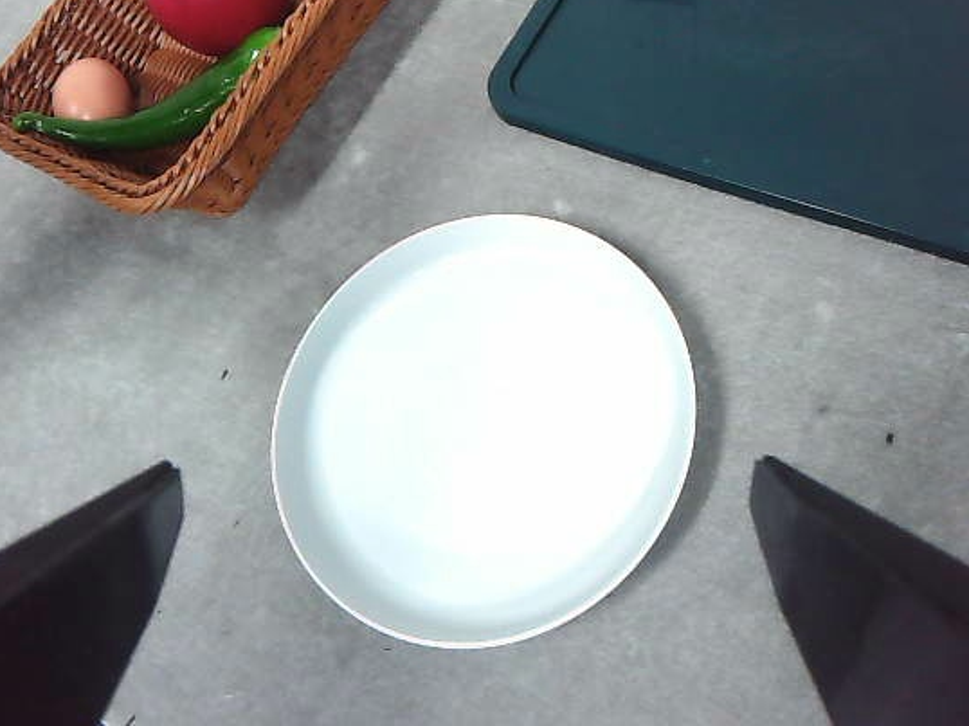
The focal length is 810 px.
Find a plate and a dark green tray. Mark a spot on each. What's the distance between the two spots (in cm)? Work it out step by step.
Plate: at (485, 422), depth ~ 34.9 cm
Dark green tray: at (786, 58), depth ~ 38.2 cm
Difference across the image ~ 21.8 cm
Depth difference = 38.2 - 34.9 = 3.3 cm
Straight-line distance = sqrt(difference across the image**2 + depth difference**2) = sqrt(21.8**2 + 3.3**2) = 22.0 cm
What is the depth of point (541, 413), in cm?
34.2
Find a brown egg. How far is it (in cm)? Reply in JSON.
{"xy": [90, 92], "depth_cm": 48.0}
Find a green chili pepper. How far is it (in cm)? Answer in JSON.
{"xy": [155, 114], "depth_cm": 46.1}
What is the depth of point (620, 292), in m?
0.347
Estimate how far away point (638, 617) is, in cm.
30.0
